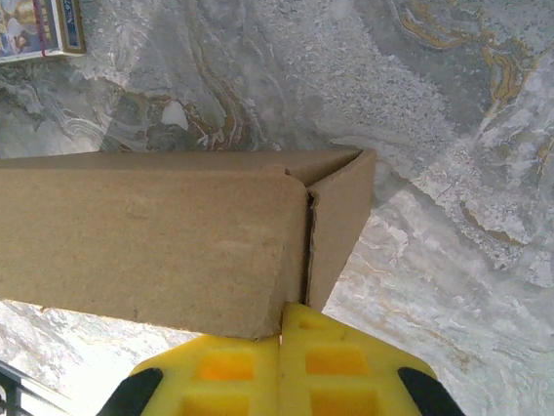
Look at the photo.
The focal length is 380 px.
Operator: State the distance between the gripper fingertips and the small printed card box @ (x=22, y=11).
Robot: It measures 11.4 inches.
